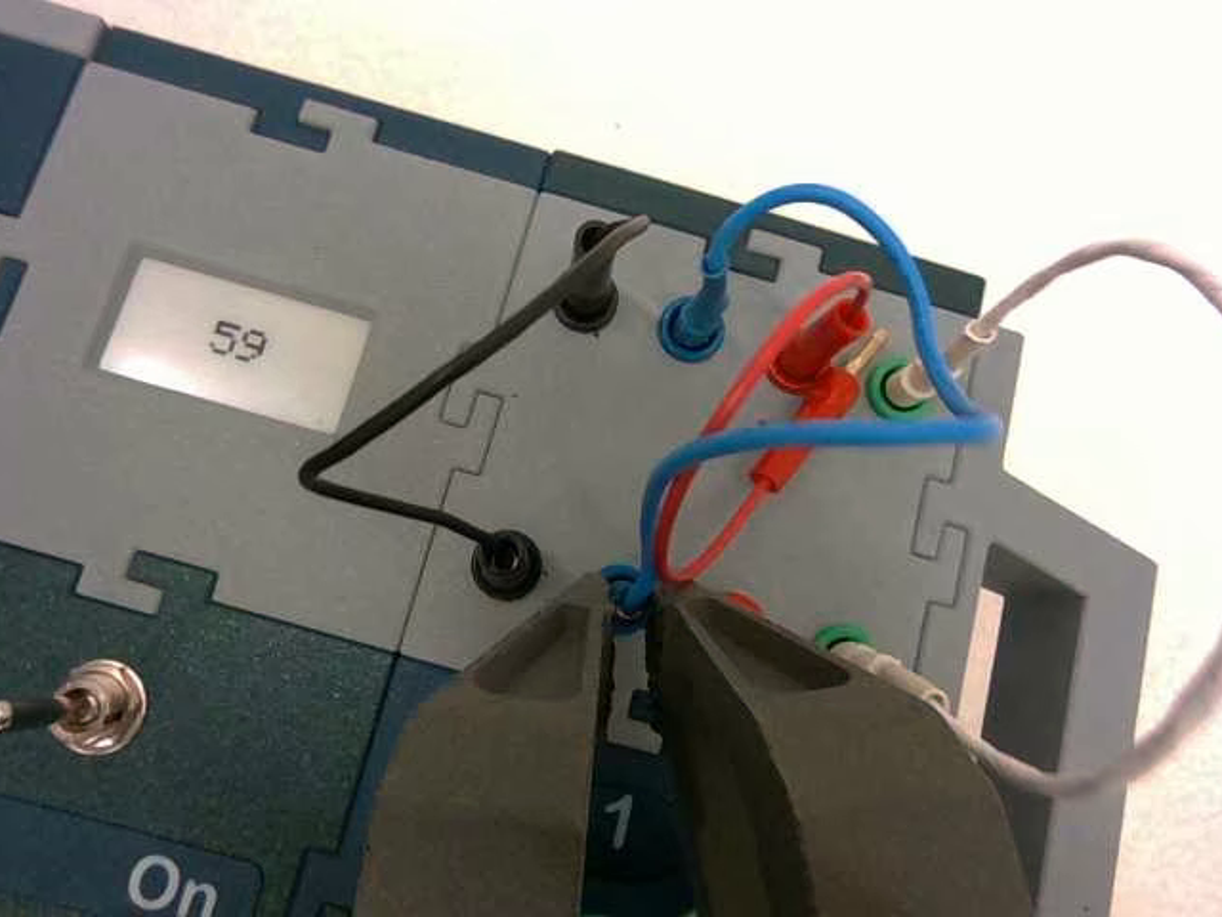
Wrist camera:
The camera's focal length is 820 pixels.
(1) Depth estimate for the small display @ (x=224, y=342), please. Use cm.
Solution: Roughly 16.6 cm from the viewpoint.
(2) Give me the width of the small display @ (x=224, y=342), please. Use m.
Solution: About 0.025 m across.
